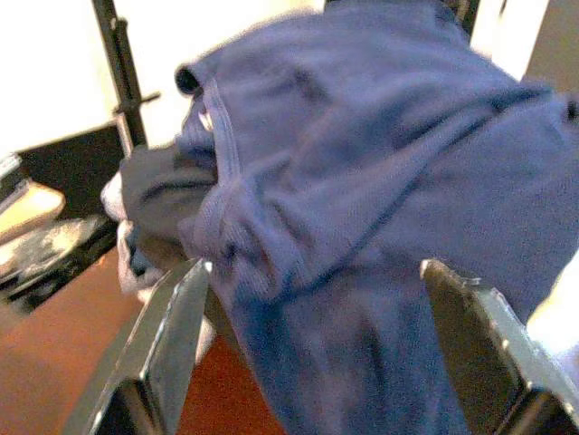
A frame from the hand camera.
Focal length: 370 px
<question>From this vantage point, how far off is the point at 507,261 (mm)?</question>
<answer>155 millimetres</answer>
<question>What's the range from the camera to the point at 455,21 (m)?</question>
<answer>0.273 metres</answer>
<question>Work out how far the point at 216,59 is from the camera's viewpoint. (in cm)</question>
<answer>30.6 centimetres</answer>
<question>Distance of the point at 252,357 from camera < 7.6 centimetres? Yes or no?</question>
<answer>No</answer>
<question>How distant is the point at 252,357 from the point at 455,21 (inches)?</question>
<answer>10.8 inches</answer>
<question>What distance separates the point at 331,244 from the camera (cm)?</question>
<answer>16.5 centimetres</answer>
